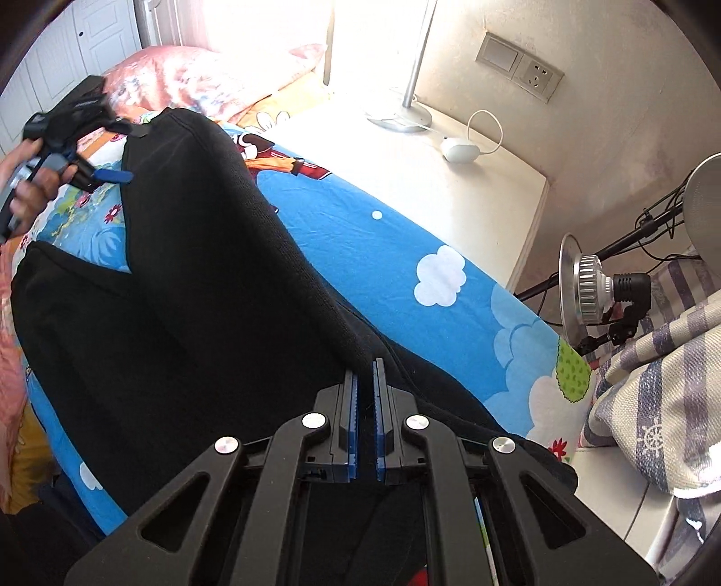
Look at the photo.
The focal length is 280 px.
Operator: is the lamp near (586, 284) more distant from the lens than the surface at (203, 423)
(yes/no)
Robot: yes
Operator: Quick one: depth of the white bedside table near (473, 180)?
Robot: It's about 42.9 cm away.
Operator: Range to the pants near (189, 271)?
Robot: About 16.6 cm from the camera.
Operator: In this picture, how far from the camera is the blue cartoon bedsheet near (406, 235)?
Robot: Roughly 32.2 cm from the viewpoint.
